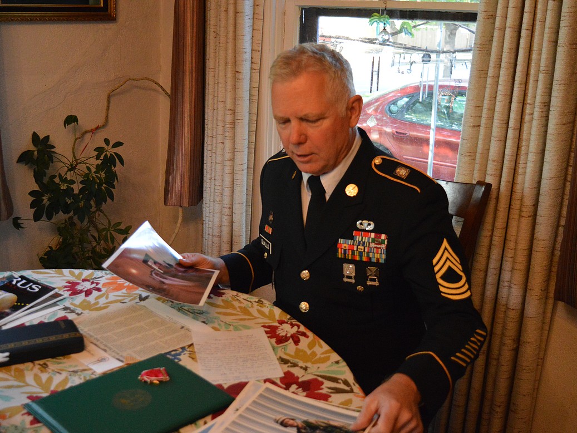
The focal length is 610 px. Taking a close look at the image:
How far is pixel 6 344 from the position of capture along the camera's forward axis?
46.5 inches

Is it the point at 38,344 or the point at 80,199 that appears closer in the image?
the point at 38,344

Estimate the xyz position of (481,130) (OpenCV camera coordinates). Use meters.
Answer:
(0.62, -0.28, 1.95)

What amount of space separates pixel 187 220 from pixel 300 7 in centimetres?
115

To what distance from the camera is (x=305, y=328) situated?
1.39 m

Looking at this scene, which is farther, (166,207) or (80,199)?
(166,207)

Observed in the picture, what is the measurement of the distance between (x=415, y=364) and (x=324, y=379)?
179 mm

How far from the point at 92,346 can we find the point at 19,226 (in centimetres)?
127

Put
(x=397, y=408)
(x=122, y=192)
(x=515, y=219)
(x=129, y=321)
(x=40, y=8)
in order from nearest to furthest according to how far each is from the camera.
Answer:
(x=397, y=408)
(x=129, y=321)
(x=515, y=219)
(x=40, y=8)
(x=122, y=192)

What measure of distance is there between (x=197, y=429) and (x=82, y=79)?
6.48 feet

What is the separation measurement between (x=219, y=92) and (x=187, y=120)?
0.20 metres

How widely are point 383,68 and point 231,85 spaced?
629 millimetres

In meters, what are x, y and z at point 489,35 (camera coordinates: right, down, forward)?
(0.63, -0.57, 1.91)

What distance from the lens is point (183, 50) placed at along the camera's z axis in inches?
101

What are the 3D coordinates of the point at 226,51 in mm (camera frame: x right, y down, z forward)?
(-257, -686, 2513)

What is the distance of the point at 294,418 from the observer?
3.33 ft

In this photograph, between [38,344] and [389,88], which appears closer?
[38,344]

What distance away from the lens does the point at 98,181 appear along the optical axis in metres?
2.47

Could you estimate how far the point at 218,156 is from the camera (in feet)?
8.56

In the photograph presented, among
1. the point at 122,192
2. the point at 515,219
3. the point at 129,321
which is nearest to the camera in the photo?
the point at 129,321

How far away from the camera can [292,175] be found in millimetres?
1667

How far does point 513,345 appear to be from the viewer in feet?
6.55

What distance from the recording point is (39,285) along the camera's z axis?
1.48m
